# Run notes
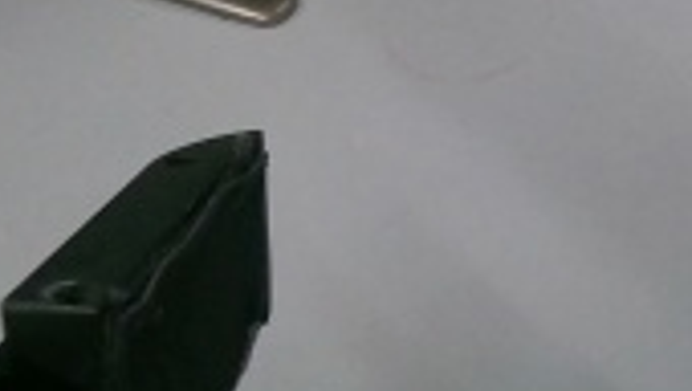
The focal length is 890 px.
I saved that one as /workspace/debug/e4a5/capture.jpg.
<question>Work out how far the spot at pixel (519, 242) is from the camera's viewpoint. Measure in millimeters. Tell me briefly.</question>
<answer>Somewhere near 161 millimetres.</answer>
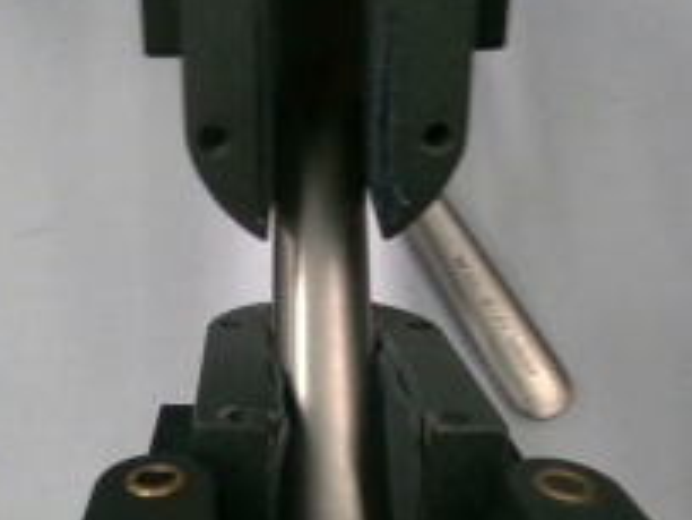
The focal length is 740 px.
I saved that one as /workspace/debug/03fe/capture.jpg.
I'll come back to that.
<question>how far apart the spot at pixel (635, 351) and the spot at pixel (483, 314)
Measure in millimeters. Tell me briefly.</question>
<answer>roughly 32 millimetres</answer>
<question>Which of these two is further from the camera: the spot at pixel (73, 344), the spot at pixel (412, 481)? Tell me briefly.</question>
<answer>The spot at pixel (73, 344), it's more distant.</answer>
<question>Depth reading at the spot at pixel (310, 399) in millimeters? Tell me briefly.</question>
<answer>Its depth is about 85 millimetres.</answer>
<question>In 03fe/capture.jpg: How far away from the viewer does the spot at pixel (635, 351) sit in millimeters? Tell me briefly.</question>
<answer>The spot at pixel (635, 351) sits about 160 millimetres away.</answer>
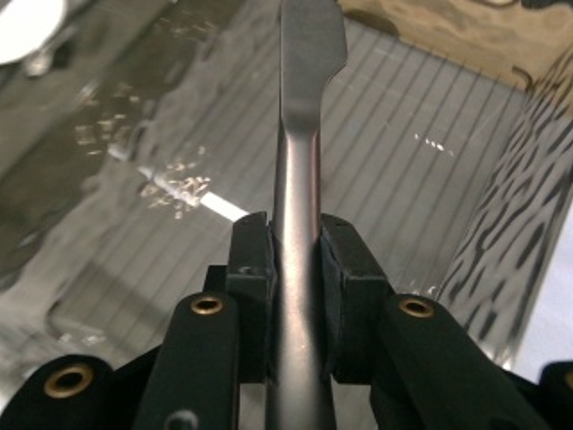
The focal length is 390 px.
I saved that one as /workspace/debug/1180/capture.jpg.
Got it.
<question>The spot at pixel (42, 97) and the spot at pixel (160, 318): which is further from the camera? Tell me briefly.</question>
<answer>The farther one is the spot at pixel (42, 97).</answer>
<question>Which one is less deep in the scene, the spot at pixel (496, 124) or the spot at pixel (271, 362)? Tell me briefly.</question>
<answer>The spot at pixel (271, 362) is closest.</answer>
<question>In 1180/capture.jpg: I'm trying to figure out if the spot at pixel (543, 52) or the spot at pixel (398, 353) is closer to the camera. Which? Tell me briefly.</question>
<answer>The spot at pixel (398, 353) is in front.</answer>
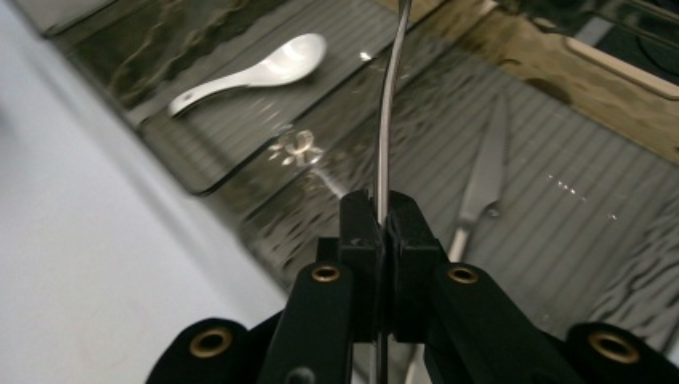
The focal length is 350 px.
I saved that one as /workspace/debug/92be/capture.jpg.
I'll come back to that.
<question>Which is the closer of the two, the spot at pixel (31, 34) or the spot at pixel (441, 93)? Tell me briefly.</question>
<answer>the spot at pixel (441, 93)</answer>
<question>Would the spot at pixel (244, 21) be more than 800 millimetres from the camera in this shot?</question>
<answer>No</answer>
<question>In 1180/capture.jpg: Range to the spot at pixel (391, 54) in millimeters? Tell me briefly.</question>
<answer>Depth: 239 millimetres.</answer>
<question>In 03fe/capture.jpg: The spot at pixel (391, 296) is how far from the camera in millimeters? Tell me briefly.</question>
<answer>Depth: 163 millimetres.</answer>
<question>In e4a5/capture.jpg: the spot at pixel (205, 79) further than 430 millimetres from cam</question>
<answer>No</answer>
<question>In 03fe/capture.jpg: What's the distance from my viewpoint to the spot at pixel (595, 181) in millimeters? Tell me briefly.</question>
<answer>176 millimetres or so.</answer>
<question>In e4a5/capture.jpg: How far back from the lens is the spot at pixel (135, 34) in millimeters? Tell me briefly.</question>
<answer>About 222 millimetres from the camera.</answer>
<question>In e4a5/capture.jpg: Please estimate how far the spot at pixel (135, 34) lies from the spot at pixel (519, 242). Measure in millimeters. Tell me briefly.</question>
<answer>113 millimetres</answer>
